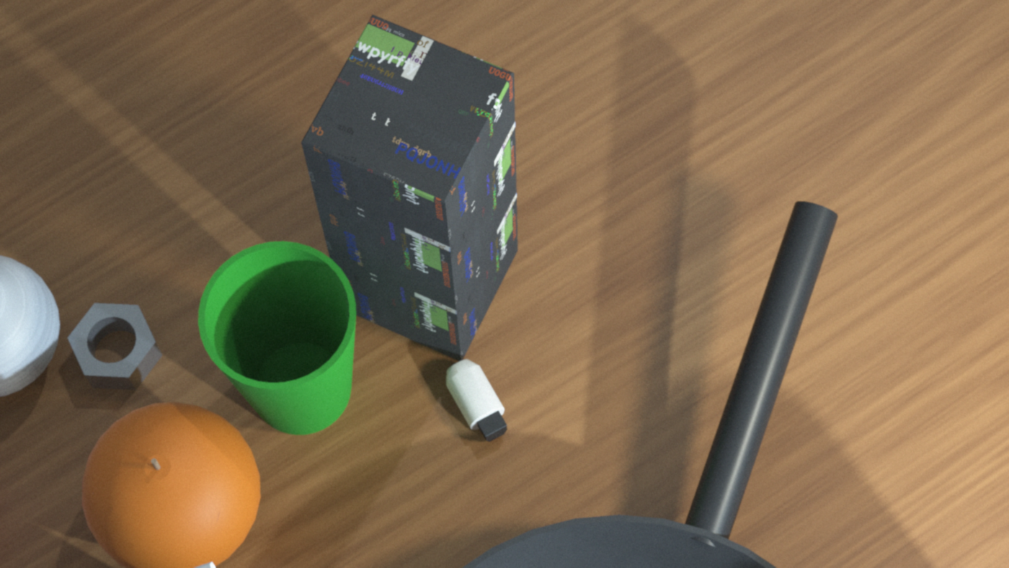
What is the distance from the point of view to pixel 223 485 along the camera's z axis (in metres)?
0.951

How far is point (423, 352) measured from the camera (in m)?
1.045

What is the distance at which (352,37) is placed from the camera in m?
1.112

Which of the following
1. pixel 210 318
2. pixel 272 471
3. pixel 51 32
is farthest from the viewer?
pixel 51 32

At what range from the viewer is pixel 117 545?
951 mm

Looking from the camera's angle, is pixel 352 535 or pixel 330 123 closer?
pixel 330 123

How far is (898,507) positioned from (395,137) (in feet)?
1.080

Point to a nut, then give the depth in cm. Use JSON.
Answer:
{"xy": [102, 326], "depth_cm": 104.0}

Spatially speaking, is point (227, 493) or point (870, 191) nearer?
point (227, 493)

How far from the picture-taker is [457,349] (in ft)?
3.370

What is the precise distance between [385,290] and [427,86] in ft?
0.491

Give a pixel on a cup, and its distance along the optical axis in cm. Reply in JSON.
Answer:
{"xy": [283, 333], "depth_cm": 103.1}

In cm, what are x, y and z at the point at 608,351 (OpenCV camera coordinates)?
(5.3, 3.4, 104.4)

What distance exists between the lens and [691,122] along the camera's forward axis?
1090mm

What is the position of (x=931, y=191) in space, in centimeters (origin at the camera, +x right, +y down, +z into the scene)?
(22.3, -4.8, 107.4)

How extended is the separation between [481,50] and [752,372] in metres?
0.250

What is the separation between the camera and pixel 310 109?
1096 millimetres

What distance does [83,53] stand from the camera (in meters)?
1.111

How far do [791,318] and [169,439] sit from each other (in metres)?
0.300
